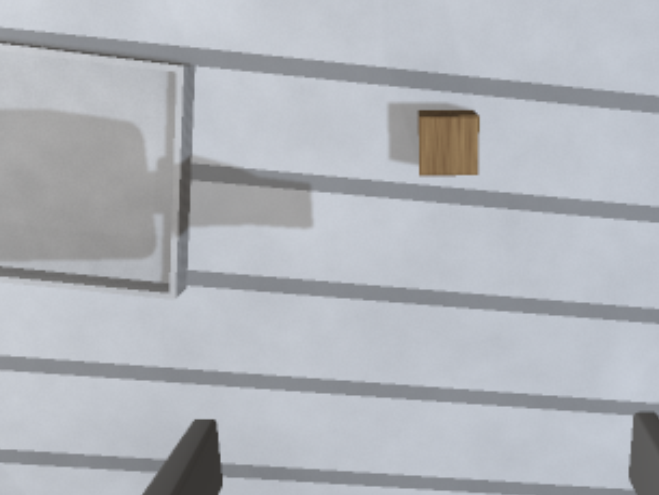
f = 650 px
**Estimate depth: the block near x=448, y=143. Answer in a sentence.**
The distance between the lens and the block near x=448, y=143 is 24.1cm.

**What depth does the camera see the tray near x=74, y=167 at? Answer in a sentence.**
The distance from the camera to the tray near x=74, y=167 comes out to 28.5cm.

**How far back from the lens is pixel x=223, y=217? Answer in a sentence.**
The camera is separated from pixel x=223, y=217 by 28.7cm.

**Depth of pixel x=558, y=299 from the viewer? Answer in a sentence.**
The range from the camera to pixel x=558, y=299 is 27.9cm.

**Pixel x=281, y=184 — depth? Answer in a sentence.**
Pixel x=281, y=184 sits 27.9cm from the camera.

